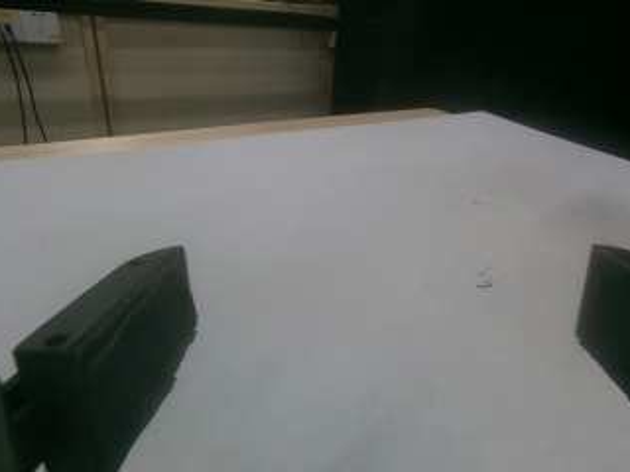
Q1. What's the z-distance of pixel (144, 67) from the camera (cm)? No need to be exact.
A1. Approx. 140 centimetres

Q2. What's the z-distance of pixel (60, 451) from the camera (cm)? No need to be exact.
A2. Approx. 6 centimetres

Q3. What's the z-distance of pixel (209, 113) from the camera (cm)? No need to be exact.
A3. Approx. 161 centimetres

